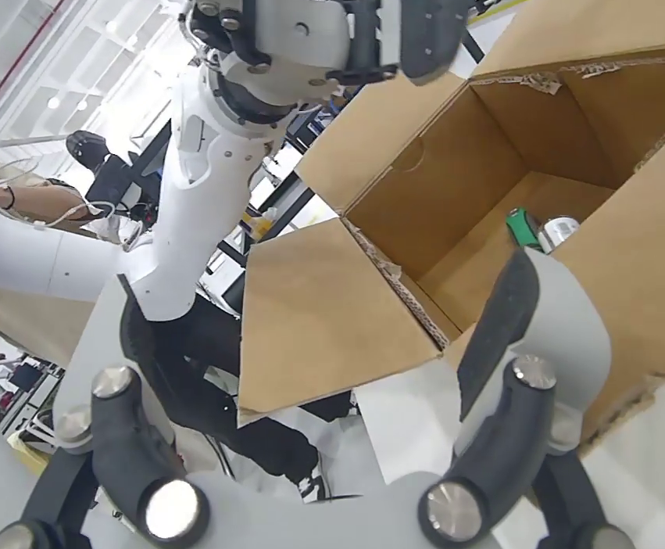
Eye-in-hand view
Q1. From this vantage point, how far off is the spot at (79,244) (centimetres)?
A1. 50.5

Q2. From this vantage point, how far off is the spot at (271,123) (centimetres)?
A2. 28.2

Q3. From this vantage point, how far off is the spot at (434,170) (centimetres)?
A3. 49.7

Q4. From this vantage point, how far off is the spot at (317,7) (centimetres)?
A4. 19.9

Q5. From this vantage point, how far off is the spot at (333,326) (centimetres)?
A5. 28.0

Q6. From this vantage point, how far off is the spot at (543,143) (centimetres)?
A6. 44.1

